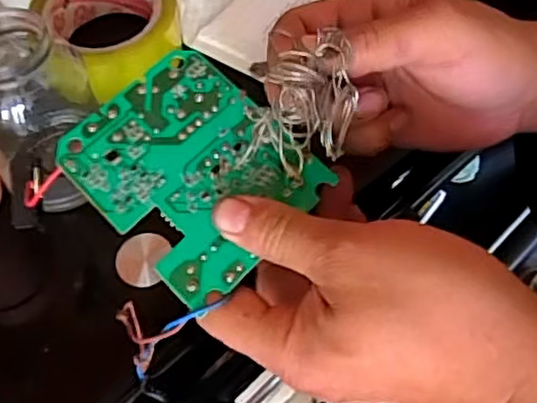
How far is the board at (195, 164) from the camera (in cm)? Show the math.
Opposite edges: (89, 114), (250, 274)
Real size ≈ 10.0 cm
Size in the image = √((250 - 89)² + (274 - 114)²) = 227 px
Focal length ≈ 650 px
Depth = focal length × real size / size in the image = 650 × 10.0 / 227 = 28.6 cm
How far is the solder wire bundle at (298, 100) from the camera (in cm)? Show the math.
Opposite edges: (301, 42), (300, 177)
Real size ≈ 5.3 cm
Size in the image = √((301 - 300)² + (177 - 42)²) = 135 px
Depth = focal length × real size / size in the image = 650 × 5.3 / 135 = 25.5 cm
